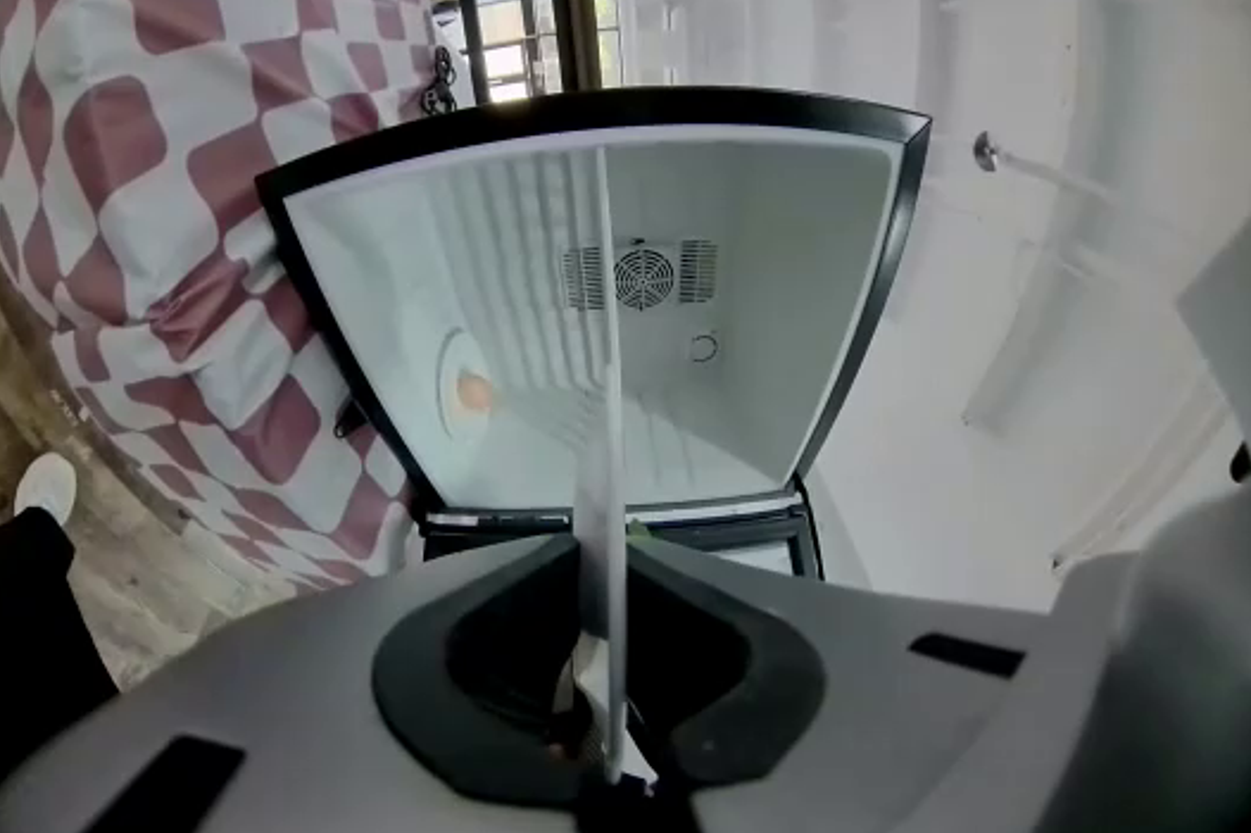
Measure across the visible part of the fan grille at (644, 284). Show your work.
Actual size ≈ 7.6 cm
Edges: (644, 248), (644, 308)
Apparent size = 308 − 248 = 60 px
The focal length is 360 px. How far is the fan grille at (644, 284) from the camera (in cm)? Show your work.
Distance = focal length × actual size / apparent size = 360 × 7.6 / 60 = 45.6 cm
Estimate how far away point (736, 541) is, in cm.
34.8
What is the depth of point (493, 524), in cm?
39.4
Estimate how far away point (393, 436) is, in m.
0.340
